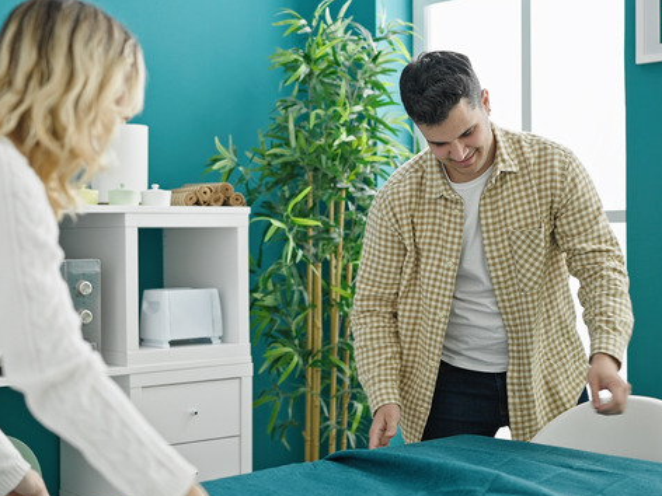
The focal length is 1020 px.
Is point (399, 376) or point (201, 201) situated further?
point (201, 201)

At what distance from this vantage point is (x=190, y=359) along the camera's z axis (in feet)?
10.7

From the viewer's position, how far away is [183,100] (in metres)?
3.84

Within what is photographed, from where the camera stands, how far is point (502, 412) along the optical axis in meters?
2.37

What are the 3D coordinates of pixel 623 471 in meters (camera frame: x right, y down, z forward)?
(0.51, 0.39, 1.82)

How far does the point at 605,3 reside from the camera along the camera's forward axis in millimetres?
3776

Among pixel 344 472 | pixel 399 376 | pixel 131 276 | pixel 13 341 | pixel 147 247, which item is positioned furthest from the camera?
pixel 147 247

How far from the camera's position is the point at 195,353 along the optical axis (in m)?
3.28

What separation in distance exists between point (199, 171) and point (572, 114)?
142 cm

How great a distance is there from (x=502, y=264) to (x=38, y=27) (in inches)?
55.9

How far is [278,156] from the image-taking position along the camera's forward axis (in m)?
3.78

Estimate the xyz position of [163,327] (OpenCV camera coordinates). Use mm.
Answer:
(-539, 255, 3262)

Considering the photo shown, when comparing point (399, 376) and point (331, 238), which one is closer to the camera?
point (399, 376)

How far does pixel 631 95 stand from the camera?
3343 millimetres

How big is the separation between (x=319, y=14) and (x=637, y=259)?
1520 mm

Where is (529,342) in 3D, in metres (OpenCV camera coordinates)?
(0.44, 0.21, 2.34)

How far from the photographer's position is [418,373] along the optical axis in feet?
8.02

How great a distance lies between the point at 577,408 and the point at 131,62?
142cm

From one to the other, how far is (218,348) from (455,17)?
1808 mm

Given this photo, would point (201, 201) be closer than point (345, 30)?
Yes

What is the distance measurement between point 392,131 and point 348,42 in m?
0.37

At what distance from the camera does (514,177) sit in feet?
7.88

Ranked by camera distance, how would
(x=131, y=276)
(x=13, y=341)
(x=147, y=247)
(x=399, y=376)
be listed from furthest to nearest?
1. (x=147, y=247)
2. (x=131, y=276)
3. (x=399, y=376)
4. (x=13, y=341)
